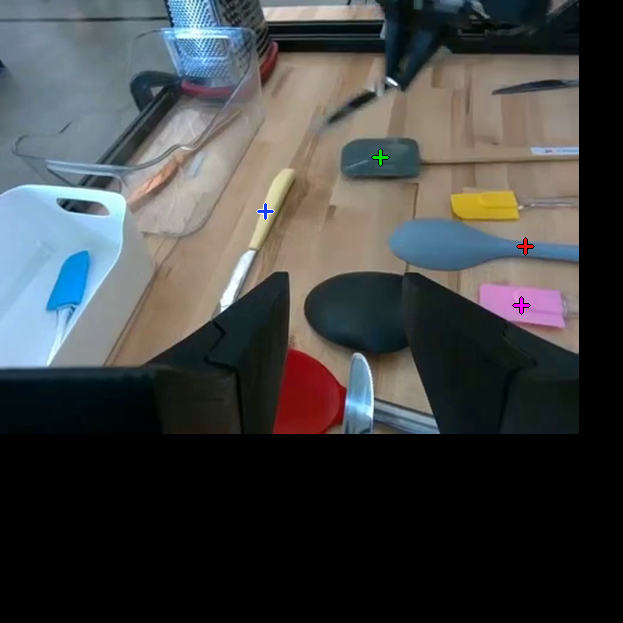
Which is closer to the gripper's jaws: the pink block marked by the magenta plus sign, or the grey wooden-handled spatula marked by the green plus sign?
pink block

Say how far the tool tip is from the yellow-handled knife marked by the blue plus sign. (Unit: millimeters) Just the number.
294

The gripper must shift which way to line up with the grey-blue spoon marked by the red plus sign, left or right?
right

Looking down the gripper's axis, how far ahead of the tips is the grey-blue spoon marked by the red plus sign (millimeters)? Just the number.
214

